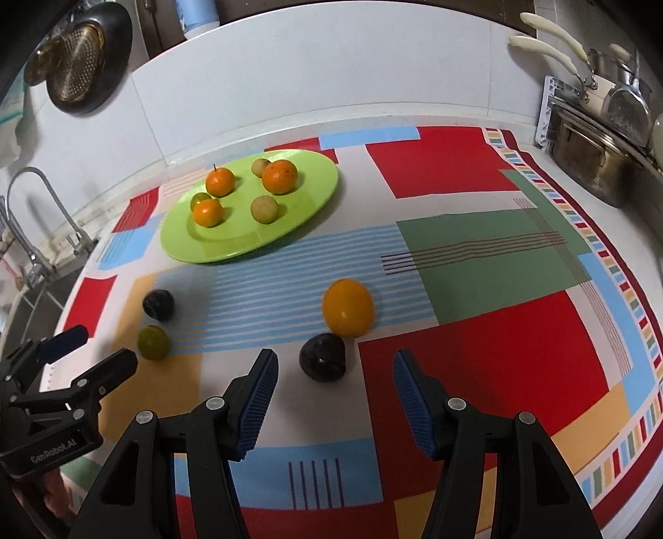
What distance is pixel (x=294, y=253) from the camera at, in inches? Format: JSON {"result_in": 8.4}
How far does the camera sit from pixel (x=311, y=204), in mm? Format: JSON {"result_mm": 229}
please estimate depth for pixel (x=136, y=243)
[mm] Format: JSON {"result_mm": 278}
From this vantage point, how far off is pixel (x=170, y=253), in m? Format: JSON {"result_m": 0.212}
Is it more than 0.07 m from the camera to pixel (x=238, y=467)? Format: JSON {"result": true}
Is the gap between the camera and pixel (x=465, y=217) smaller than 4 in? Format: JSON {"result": false}
